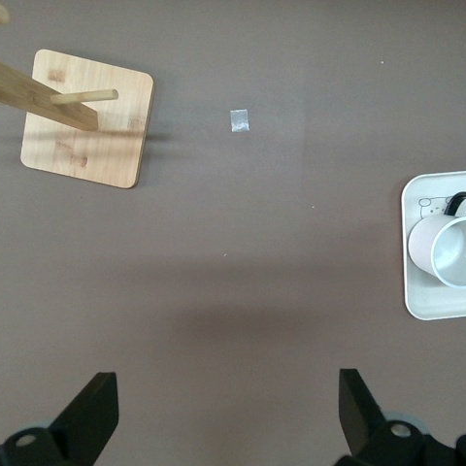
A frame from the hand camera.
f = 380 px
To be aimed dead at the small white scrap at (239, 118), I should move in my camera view up.
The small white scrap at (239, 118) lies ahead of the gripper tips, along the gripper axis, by 39 cm.
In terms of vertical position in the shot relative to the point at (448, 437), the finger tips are further up.
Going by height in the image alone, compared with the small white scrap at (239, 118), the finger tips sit lower.
